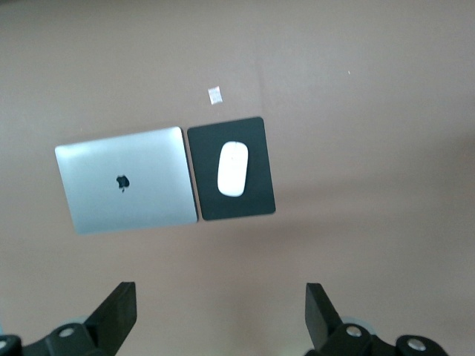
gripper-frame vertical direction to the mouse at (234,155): up
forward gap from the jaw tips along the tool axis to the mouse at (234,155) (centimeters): 44.2
